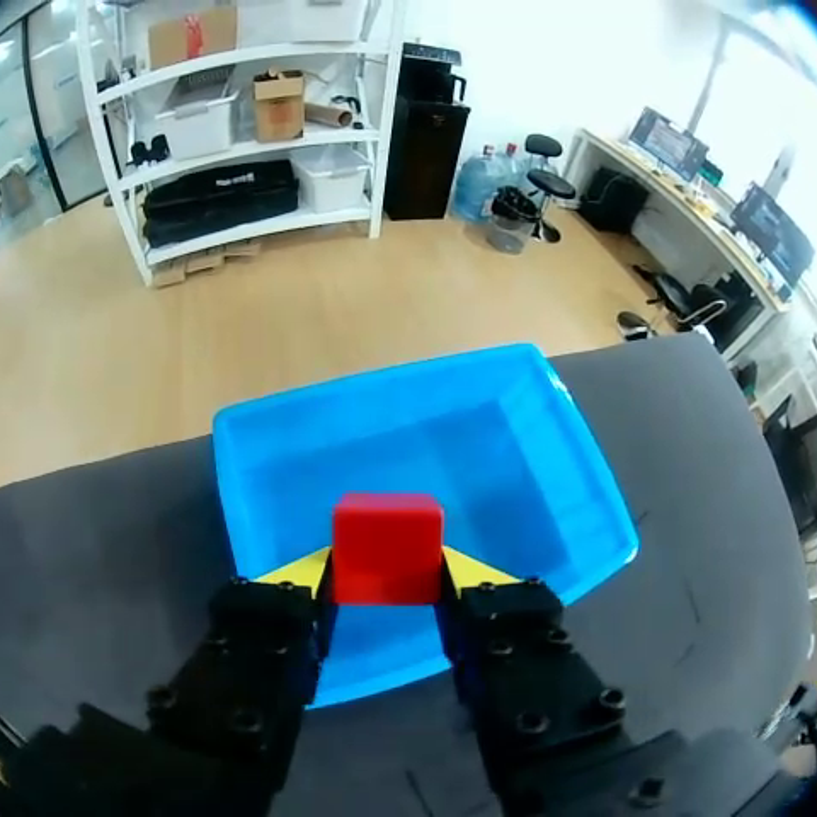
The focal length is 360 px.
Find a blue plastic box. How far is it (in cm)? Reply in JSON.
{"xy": [484, 433], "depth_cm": 28.0}
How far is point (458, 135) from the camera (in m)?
1.280
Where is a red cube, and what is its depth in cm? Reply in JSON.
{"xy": [387, 535], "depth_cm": 10.5}
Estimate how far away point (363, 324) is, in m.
1.290
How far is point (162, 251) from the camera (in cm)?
120.5
